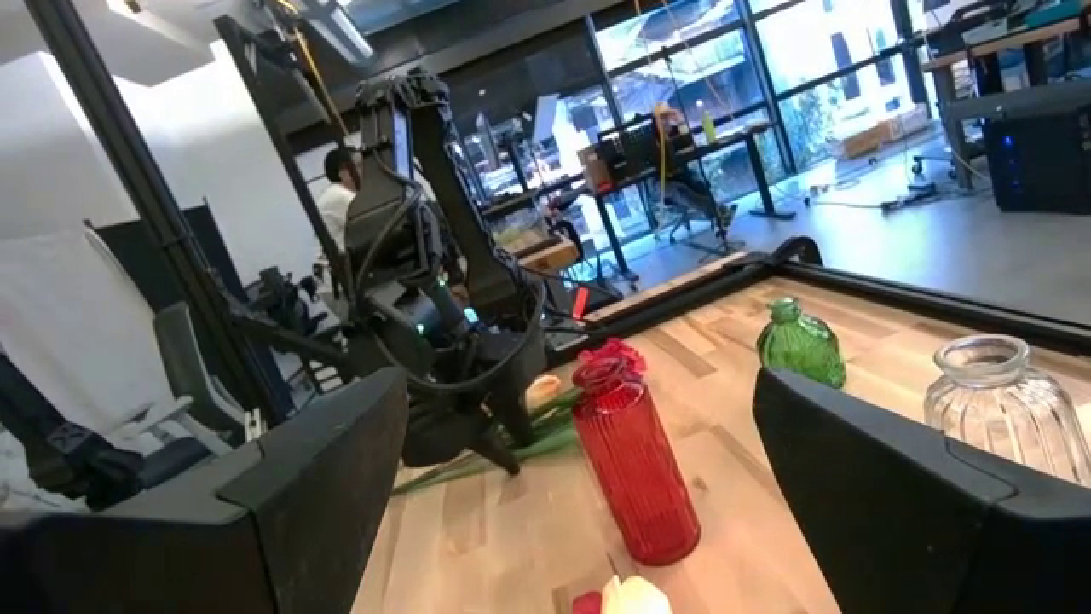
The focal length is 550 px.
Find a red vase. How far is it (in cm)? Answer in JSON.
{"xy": [626, 446], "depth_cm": 33.7}
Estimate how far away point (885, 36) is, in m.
4.367
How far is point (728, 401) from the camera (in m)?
0.512
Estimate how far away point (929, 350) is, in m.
0.466
